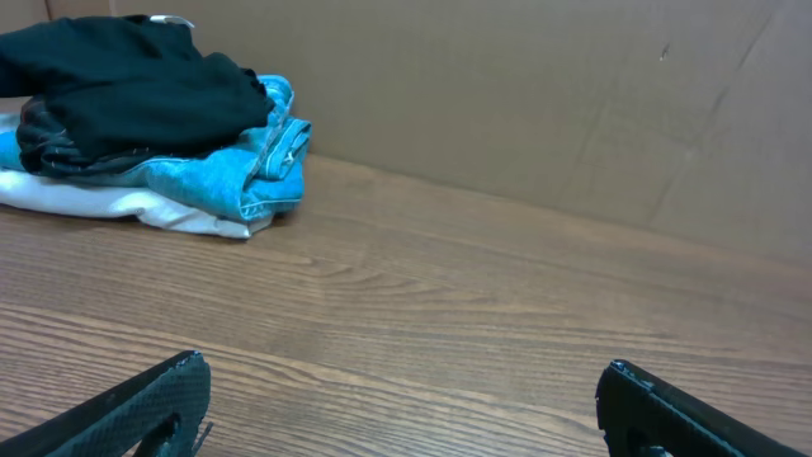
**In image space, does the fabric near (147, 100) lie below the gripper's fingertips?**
no

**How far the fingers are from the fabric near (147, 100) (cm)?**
about 36.6 cm

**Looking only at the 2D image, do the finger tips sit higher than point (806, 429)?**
yes

